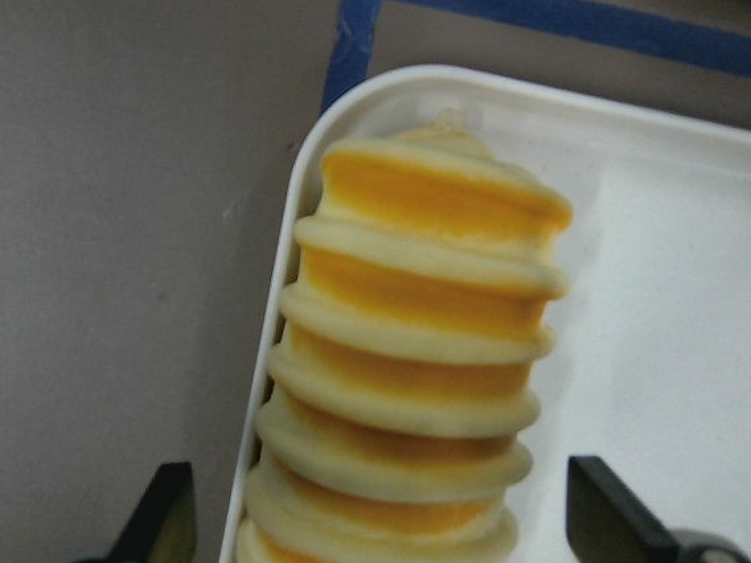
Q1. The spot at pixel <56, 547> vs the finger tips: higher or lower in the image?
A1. Lower.

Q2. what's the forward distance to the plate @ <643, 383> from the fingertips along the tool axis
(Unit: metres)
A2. Roughly 0.015 metres.

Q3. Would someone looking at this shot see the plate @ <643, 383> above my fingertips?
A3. Yes.

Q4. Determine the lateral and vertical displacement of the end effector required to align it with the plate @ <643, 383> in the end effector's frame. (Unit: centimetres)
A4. Right 7.6 centimetres / up 2.0 centimetres.

